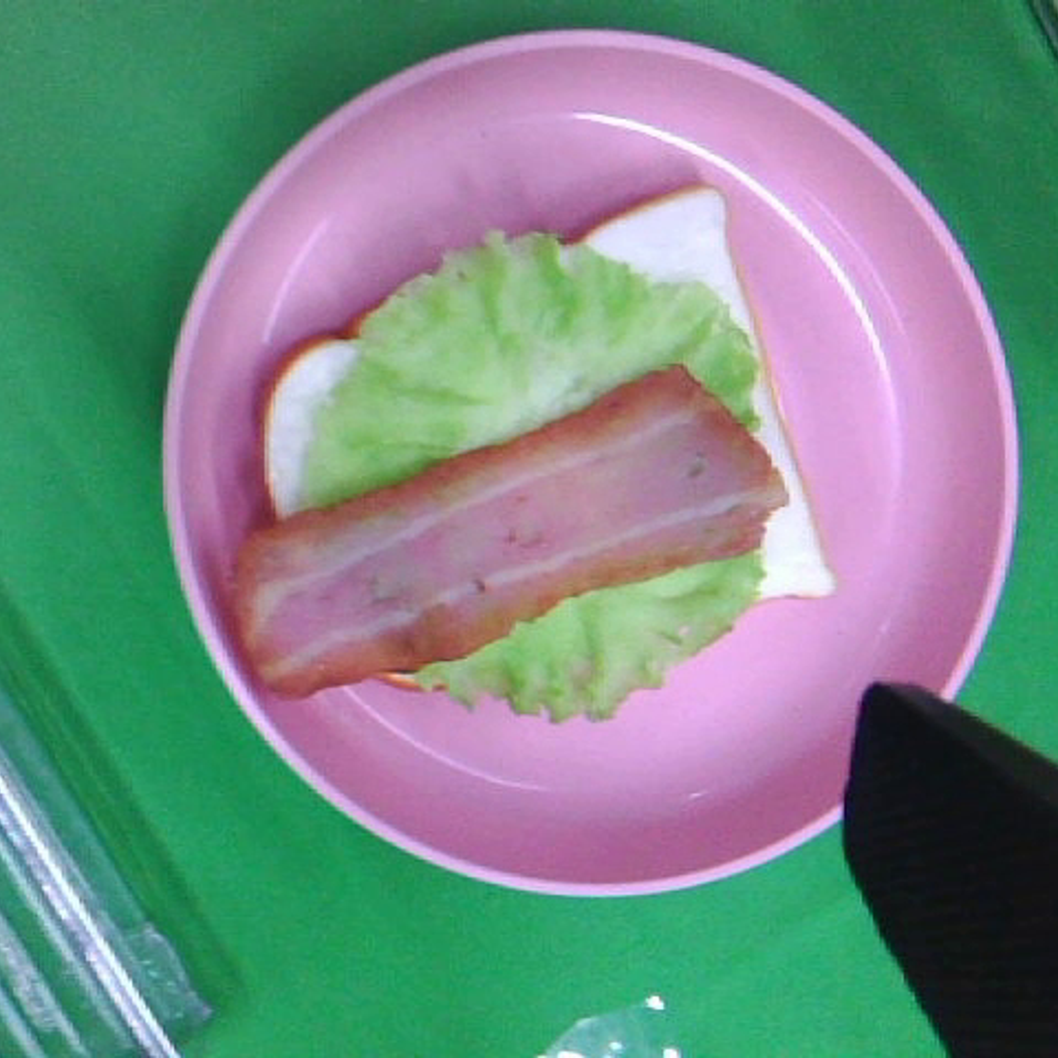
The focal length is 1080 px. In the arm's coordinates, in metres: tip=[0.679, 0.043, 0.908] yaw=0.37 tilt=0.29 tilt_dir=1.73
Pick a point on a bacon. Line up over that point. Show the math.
Bacon: pixel (397, 578)
Where the gripper would land: (363, 567)
Error right in the picture ≈ 0.009 m
Error up in the picture ≈ -0.002 m
Picture right, in the arm's axes = (cos(yaw), sin(yaw)) = (cos(0.37), sin(0.37)) = (0.932, 0.362)
Picture up, in the arm's axes = (-sin(yaw), cos(yaw)) = (-0.362, 0.932)
Move = error right * picture right + error up * picture up = 0.009 * (0.932, 0.362) + (-0.002) * (-0.362, 0.932) = (0.009, 0.001) m
Goal = tip + move = (0.679, 0.043) + (0.009, 0.001) = (0.688, 0.044) m
Distance to move = sqrt(0.009^2 + 0.001^2) = 0.009 m
Lined up already (within 0.02 m)? 0.009 < 0.02, so yes
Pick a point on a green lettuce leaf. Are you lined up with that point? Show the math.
Green lettuce leaf: pixel (530, 325)
Where the gripper would land: (363, 567)
Error right in the picture ≈ 0.041 m
Error up in the picture ≈ 0.059 m
Picture right, in the arm's axes = (cos(yaw), sin(yaw)) = (cos(0.37), sin(0.37)) = (0.932, 0.362)
Picture up, in the arm's axes = (-sin(yaw), cos(yaw)) = (-0.362, 0.932)
Move = error right * picture right + error up * picture up = 0.041 * (0.932, 0.362) + 0.059 * (-0.362, 0.932) = (0.017, 0.070) m
Goal = tip + move = (0.679, 0.043) + (0.017, 0.070) = (0.696, 0.113) m
Distance to move = sqrt(0.017^2 + 0.070^2) = 0.072 m
Lined up (within 0.02 m)? 0.072 >= 0.02, so no
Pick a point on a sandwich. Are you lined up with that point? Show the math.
Sandwich: pixel (594, 369)
Where the gripper would land: (363, 567)
Error right in the picture ≈ 0.057 m
Error up in the picture ≈ 0.049 m
Picture right, in the arm's axes = (cos(yaw), sin(yaw)) = (cos(0.37), sin(0.37)) = (0.932, 0.362)
Picture up, in the arm's axes = (-sin(yaw), cos(yaw)) = (-0.362, 0.932)
Move = error right * picture right + error up * picture up = 0.057 * (0.932, 0.362) + 0.049 * (-0.362, 0.932) = (0.035, 0.066) m
Goal = tip + move = (0.679, 0.043) + (0.035, 0.066) = (0.714, 0.109) m
Distance to move = sqrt(0.035^2 + 0.066^2) = 0.075 m
Lined up (within 0.02 m)? 0.075 >= 0.02, so no
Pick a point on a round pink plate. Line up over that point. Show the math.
Round pink plate: pixel (543, 131)
Where the gripper would land: (363, 567)
Error right in the picture ≈ 0.045 m
Error up in the picture ≈ 0.108 m
Picture right, in the arm's axes = (cos(yaw), sin(yaw)) = (cos(0.37), sin(0.37)) = (0.932, 0.362)
Picture up, in the arm's axes = (-sin(yaw), cos(yaw)) = (-0.362, 0.932)
Move = error right * picture right + error up * picture up = 0.045 * (0.932, 0.362) + 0.108 * (-0.362, 0.932) = (0.003, 0.117) m
Goal = tip + move = (0.679, 0.043) + (0.003, 0.117) = (0.682, 0.160) m
Distance to move = sqrt(0.003^2 + 0.117^2) = 0.117 m
Lined up already (within 0.02 m)? 0.117 >= 0.02, so no
